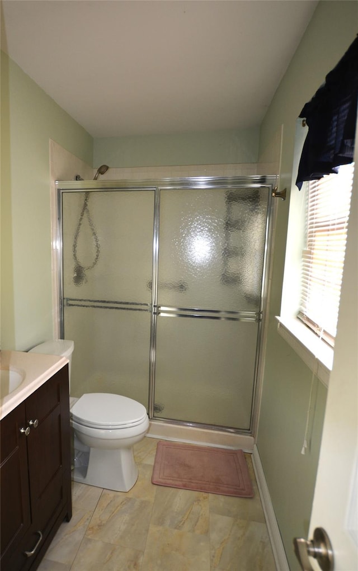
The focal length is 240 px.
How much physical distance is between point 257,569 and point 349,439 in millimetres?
1286

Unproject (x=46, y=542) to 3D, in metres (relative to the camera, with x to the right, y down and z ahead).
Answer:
(-0.60, 1.16, 1.07)

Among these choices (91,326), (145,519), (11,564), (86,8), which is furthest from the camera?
(91,326)

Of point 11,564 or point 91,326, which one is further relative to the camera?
point 91,326

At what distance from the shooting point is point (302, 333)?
1.09 meters

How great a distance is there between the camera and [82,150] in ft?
6.95

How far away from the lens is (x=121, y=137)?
226 cm

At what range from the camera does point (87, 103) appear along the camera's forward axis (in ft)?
5.72

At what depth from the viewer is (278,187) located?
149 centimetres

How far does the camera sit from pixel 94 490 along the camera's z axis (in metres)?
1.46

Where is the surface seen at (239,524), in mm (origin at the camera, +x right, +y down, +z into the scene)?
(326, 1287, 1284)

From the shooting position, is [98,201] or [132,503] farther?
[98,201]

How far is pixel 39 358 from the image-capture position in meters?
1.12

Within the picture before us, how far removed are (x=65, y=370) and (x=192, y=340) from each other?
95 cm

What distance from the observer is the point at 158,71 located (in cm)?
143

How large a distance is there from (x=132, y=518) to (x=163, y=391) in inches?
30.6

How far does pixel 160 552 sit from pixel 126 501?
0.33 meters

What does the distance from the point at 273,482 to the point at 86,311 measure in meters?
1.69

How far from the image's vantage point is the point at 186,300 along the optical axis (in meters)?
1.82

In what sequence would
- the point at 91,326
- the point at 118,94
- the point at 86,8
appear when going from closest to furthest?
the point at 86,8
the point at 118,94
the point at 91,326

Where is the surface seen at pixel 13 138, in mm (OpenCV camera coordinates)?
(-952, -844, 1371)

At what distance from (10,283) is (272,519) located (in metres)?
1.92
